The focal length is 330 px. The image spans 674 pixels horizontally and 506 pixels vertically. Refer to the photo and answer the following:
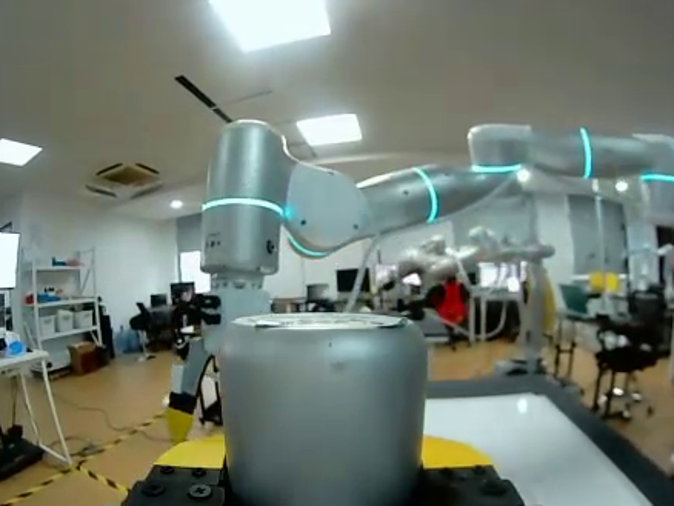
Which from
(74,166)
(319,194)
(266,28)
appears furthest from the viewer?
(74,166)

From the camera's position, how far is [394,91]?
2618mm

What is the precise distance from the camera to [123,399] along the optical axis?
2.42 metres

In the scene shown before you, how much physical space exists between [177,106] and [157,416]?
8.634 ft

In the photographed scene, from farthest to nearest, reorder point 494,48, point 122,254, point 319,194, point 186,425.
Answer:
1. point 122,254
2. point 494,48
3. point 319,194
4. point 186,425

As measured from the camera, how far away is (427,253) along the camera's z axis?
6.594ft

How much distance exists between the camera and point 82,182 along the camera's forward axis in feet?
10.90

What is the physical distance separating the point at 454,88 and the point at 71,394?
476.0 centimetres

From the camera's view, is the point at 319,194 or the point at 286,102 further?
the point at 286,102

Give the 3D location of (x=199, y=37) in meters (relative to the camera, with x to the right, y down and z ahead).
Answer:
(-0.852, -1.424, 1.627)

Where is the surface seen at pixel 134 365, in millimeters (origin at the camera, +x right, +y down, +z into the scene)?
(-2799, 1463, 3671)

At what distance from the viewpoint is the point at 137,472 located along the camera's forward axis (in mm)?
1285

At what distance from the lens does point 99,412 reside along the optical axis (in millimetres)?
2015

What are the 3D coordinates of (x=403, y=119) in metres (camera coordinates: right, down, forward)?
(0.688, -1.403, 3.140)

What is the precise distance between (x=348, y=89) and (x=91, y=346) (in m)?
4.35

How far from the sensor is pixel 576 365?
257.2 centimetres

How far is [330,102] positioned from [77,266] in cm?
404.9

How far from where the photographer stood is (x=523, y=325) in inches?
80.88

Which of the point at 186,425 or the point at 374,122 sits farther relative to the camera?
the point at 374,122

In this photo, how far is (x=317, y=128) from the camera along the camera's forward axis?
3226 mm

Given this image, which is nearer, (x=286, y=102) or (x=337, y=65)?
(x=337, y=65)

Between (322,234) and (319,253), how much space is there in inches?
1.16

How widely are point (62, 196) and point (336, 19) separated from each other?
439.6cm
